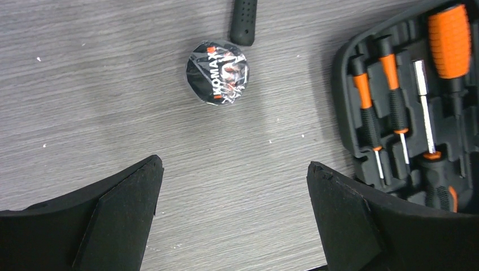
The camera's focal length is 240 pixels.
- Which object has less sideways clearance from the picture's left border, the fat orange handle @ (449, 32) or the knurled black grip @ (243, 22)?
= the knurled black grip
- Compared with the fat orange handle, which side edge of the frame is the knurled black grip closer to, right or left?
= left
